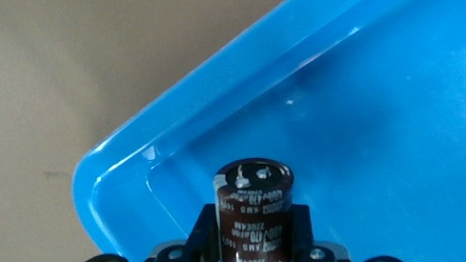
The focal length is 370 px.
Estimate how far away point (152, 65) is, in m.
0.18
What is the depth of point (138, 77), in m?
0.18
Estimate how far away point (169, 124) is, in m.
0.15
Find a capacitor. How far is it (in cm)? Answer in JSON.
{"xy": [253, 226], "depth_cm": 13.0}
